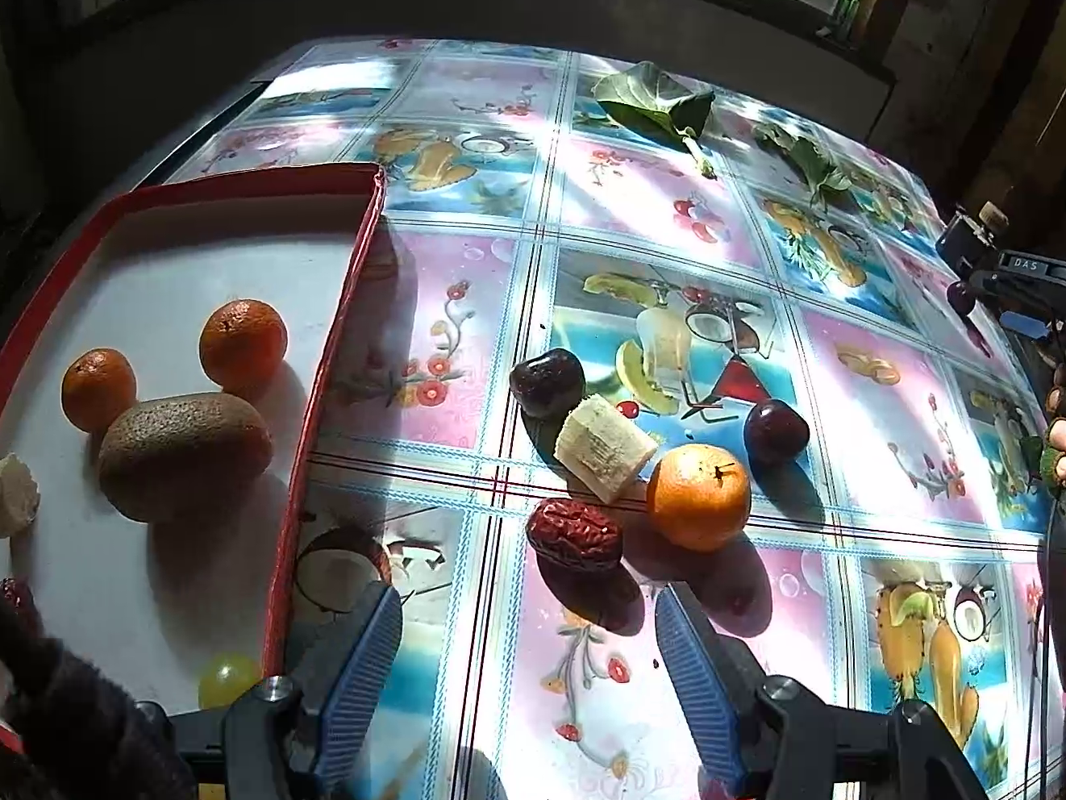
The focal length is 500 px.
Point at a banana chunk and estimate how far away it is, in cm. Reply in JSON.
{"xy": [603, 448], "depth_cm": 15.7}
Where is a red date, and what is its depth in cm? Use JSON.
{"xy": [567, 532], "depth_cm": 14.7}
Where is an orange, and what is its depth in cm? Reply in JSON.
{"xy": [697, 495], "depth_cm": 14.8}
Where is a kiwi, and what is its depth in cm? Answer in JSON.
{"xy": [172, 456], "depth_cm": 11.9}
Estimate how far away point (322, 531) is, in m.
0.16
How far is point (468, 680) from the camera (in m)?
0.14
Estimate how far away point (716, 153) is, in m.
0.34
